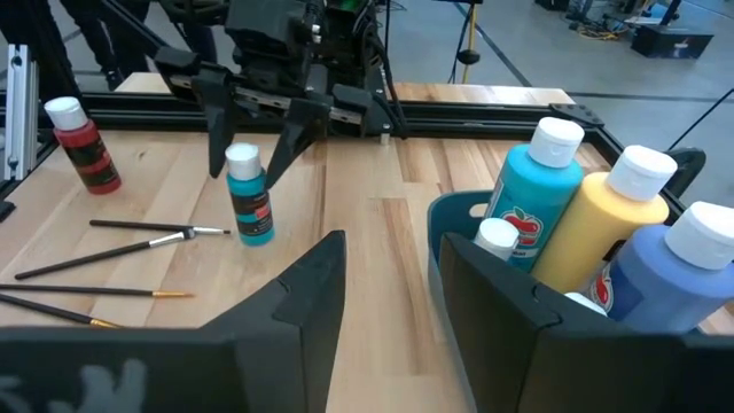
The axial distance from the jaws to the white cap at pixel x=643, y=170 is 0.10 m.
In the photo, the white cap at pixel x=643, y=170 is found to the right of the gripper.
